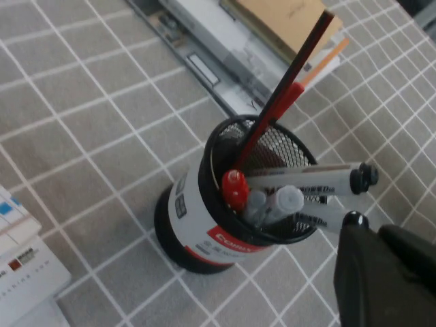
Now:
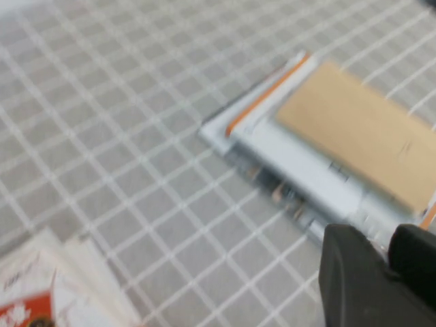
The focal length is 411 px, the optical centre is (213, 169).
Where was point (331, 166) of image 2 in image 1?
[220, 5]
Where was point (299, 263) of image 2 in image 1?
[173, 91]
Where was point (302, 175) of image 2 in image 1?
[187, 2]
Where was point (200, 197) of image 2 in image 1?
out of view
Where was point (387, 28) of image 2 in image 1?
out of view
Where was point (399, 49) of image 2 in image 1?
out of view
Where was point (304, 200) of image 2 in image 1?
[186, 32]
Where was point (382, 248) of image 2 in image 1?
[265, 87]
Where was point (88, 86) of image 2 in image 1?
out of view
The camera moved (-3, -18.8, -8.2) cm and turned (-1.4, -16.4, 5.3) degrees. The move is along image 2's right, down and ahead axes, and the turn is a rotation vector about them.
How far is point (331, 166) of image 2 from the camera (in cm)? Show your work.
In image 1: (220, 5)
Lens distortion: small
Without the rotation = (220, 5) rotated by (1.4, 16.4, -5.3) degrees = (325, -20)
Shift in y = -20 − 166 = -186 px
Pixels from centre = -20 − 169 = -189 px
Depth = (focal length × move down − pixels from centre × move ahead) / shift = (411 × (-18.8) − (-189) × (-8.2)) / (-186) = (-7726.8 − 1549.8) / (-186) = -9276.6 / (-186) = 49.9 cm
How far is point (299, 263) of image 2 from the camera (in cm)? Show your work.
In image 1: (173, 91)
Lens distortion: small
Without the rotation = (173, 91) rotated by (1.4, 16.4, -5.3) degrees = (284, 78)
Shift in y = 78 − 263 = -185 px
Pixels from centre = 78 − 169 = -91 px
Depth = (focal length × move down − pixels from centre × move ahead) / shift = (411 × (-18.8) − (-91) × (-8.2)) / (-185) = (-7726.8 − 746.2) / (-185) = -8473 / (-185) = 45.8 cm
